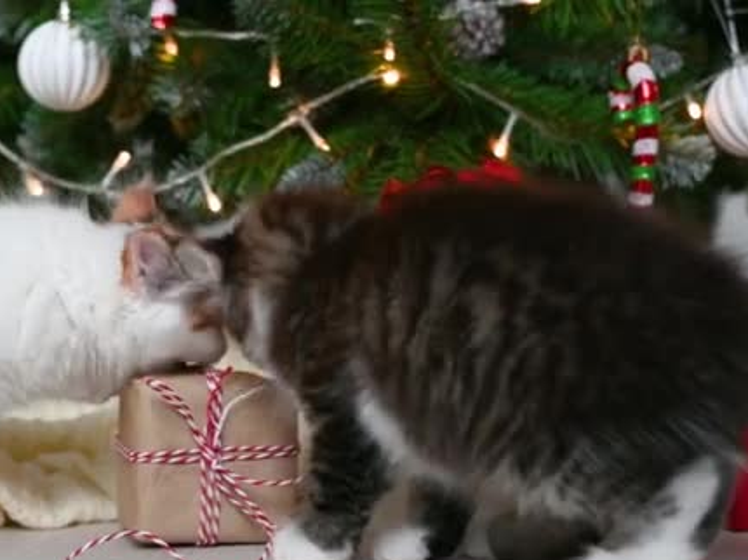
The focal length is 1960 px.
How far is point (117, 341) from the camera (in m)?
1.171
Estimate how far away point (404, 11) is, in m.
1.194
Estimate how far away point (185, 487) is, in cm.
112.3
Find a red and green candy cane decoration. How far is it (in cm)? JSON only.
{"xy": [644, 119], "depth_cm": 119.0}
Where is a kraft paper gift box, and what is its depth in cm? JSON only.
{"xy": [181, 482], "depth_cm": 112.3}
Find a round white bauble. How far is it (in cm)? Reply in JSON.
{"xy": [63, 66], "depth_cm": 123.7}
